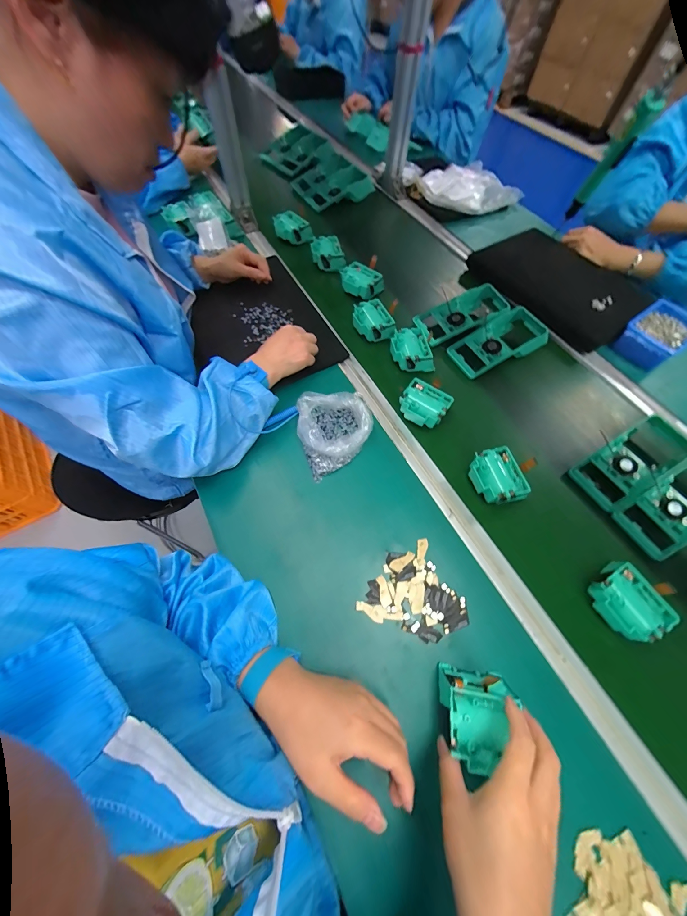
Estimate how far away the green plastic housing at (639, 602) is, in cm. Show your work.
Edges: (601, 570), (663, 637)
Physical size across the view ≈ 11.2 cm
Apparent size = √((663 − 601)² + (637 − 570)²) = 91 px
Focal length ≈ 310 px
Depth = focal length × physical size ÷ apparent size = 310 × 11.2 ÷ 91 = 38.2 cm
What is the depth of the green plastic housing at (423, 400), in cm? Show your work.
Edges: (402, 393), (444, 416)
Physical size across the view ≈ 8.0 cm
Apparent size = √((444 − 402)² + (416 − 393)²) = 48 px
Depth = focal length × physical size ÷ apparent size = 310 × 8.0 ÷ 48 = 51.7 cm
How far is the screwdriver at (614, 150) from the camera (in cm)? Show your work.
Edges: (665, 95), (564, 216)
Physical size across the view ≈ 30.6 cm
Apparent size = √((665 − 564)² + (216 − 95)²) = 158 px
Depth = focal length × physical size ÷ apparent size = 310 × 30.6 ÷ 158 = 60.0 cm
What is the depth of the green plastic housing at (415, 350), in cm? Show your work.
Edges: (412, 327), (412, 372)
Physical size across the view ≈ 8.3 cm
Apparent size = 372 − 327 = 45 px
Depth = focal length × physical size ÷ apparent size = 310 × 8.3 ÷ 45 = 57.2 cm
